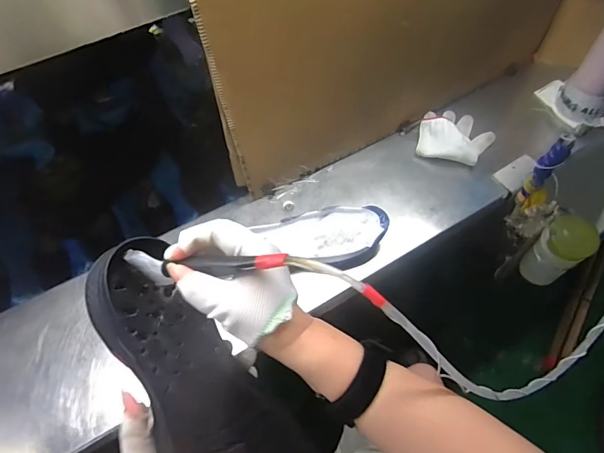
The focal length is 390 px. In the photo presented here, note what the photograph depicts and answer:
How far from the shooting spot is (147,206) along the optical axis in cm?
83.4

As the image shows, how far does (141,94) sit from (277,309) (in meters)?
0.84

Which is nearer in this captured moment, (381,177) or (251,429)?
(251,429)

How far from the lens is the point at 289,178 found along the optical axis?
2.230 feet

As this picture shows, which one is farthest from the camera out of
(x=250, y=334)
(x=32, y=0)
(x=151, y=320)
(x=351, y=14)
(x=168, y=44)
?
(x=168, y=44)

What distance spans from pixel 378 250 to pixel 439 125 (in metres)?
0.26

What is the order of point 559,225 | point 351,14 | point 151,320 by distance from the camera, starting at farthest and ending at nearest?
point 559,225 → point 351,14 → point 151,320

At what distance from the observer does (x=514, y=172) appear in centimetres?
69.2

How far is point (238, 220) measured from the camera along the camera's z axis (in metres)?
0.66

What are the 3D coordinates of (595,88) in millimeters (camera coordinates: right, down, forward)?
(535, -251, 717)

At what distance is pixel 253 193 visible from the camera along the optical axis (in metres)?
0.66

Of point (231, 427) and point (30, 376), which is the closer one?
point (231, 427)

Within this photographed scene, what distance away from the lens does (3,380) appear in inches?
21.10

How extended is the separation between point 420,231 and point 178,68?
0.69 m

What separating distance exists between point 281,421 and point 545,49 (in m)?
0.92

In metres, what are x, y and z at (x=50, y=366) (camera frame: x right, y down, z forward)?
(-0.348, 0.194, 0.545)

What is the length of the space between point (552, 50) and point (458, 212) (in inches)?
19.02

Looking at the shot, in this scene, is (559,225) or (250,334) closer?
(250,334)

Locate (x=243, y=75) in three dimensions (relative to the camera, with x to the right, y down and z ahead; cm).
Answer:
(-7.6, -19.9, 51.8)

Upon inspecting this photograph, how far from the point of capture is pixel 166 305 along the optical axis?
37.1cm

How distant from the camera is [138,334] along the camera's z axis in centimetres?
34.4

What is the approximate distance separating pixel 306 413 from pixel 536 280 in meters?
0.58

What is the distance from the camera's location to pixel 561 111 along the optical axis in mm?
773
